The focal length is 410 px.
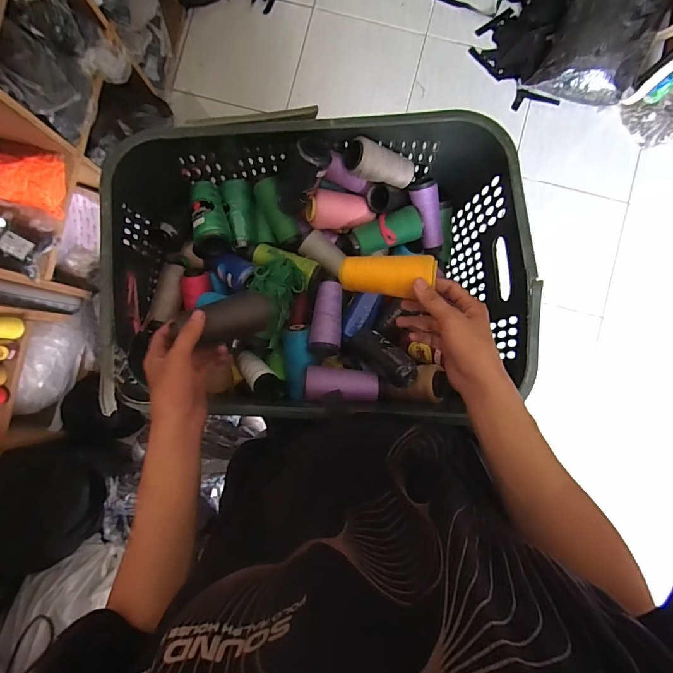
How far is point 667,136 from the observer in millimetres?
1312

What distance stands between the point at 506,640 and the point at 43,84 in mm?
1215

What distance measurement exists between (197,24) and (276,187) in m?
1.124

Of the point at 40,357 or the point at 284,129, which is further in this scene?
the point at 40,357

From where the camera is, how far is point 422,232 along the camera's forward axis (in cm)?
64.7

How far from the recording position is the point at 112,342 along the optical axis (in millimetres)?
521

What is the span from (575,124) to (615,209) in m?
0.313

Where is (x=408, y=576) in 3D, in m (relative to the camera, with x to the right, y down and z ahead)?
(0.044, 0.145, 0.249)

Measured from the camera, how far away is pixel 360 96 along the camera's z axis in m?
1.386

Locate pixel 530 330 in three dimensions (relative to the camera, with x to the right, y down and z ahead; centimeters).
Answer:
(24.9, -0.8, 52.9)

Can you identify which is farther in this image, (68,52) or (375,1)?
(375,1)

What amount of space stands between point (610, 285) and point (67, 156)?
1618mm

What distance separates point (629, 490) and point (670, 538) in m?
0.184

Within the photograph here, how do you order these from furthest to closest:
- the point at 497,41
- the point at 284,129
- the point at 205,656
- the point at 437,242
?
the point at 497,41 > the point at 437,242 > the point at 284,129 > the point at 205,656

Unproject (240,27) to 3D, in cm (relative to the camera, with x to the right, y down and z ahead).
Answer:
(-32.1, -103.6, 138.4)

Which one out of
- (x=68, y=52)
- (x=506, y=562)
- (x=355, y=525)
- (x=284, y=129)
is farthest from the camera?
(x=68, y=52)

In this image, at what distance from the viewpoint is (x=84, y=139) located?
3.427 ft

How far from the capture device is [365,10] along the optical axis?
138.0cm

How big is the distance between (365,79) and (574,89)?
654 mm

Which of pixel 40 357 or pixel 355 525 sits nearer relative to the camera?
pixel 355 525

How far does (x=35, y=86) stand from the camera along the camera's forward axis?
34.70 inches

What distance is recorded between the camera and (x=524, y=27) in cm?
129.6

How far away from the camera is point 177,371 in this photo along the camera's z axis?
1.383 feet
